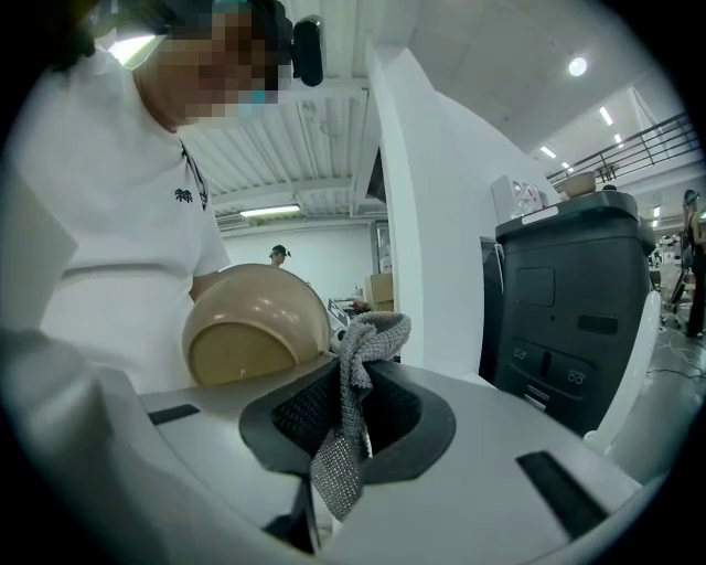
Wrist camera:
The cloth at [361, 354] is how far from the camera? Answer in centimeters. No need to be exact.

About 9 cm.

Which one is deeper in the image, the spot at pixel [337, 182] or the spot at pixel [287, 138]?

The spot at pixel [337, 182].

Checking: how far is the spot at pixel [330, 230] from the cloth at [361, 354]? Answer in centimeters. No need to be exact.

About 358 cm.

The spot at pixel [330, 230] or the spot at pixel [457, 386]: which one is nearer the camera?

The spot at pixel [457, 386].

